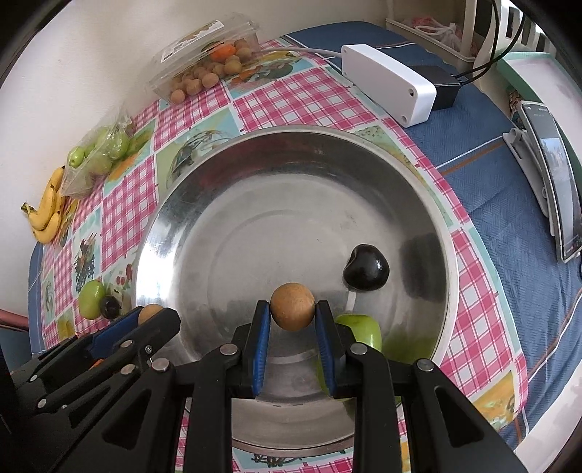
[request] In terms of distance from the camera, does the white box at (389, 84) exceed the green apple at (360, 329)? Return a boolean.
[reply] true
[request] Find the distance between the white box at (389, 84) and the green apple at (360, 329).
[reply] around 20.8 centimetres
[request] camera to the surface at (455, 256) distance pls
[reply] around 10.4 centimetres
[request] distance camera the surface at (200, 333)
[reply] around 16.4 centimetres
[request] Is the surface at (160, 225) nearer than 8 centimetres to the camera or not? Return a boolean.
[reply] false
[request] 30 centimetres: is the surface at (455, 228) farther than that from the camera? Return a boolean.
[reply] false
